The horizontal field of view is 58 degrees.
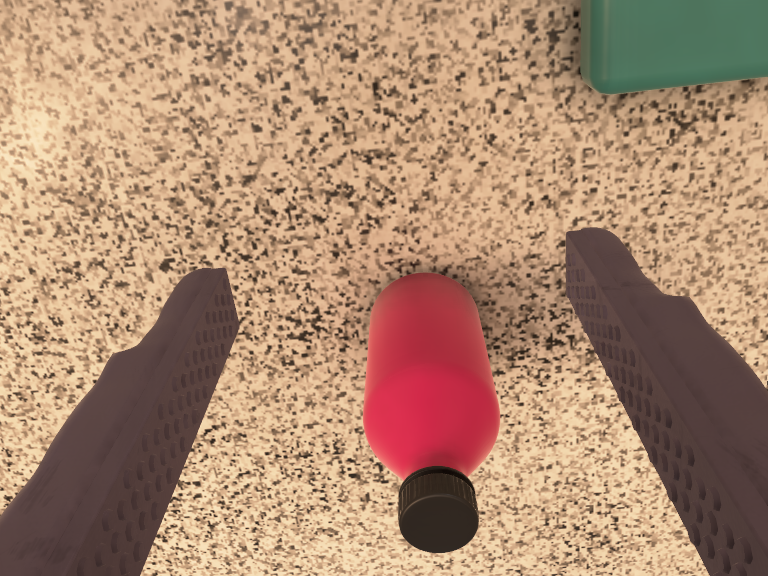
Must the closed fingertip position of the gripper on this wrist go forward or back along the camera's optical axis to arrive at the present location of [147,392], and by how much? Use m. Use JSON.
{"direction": "back", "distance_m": 0.049}

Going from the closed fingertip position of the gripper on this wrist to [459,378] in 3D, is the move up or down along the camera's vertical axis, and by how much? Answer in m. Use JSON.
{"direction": "down", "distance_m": 0.035}

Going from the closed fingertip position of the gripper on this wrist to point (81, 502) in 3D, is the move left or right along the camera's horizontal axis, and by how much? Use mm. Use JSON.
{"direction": "left", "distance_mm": 45}

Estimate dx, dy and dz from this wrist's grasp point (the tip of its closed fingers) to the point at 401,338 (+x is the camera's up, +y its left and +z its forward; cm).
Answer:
(-2.2, -0.4, 11.2)

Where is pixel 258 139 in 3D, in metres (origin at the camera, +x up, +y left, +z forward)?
(0.066, 0.056, 0.309)

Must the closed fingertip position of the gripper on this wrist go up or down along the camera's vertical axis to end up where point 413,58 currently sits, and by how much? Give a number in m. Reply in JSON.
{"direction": "up", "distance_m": 0.095}

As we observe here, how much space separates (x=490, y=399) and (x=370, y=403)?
4.5 centimetres

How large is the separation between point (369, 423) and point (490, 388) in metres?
0.048

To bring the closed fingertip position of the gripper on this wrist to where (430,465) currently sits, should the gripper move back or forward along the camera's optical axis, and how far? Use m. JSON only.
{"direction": "forward", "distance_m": 0.064}

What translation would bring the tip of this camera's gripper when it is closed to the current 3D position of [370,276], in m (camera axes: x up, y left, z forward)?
(0.004, 0.010, 0.170)

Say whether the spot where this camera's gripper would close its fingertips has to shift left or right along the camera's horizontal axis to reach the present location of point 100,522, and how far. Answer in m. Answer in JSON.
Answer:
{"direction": "left", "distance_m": 0.042}

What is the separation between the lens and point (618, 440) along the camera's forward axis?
0.378m

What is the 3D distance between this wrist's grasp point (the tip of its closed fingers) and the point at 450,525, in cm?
9.6

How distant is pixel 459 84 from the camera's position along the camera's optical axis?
0.297 metres

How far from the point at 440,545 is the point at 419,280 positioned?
0.132 metres

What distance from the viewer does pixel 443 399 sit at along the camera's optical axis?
9.81 inches

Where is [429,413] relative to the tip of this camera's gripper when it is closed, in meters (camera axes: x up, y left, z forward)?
(-0.047, -0.013, 0.078)

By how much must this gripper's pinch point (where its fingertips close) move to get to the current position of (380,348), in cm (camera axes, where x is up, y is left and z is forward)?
(-2.7, 0.5, 11.8)

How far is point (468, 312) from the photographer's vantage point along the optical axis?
0.310m

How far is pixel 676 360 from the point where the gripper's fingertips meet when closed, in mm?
75
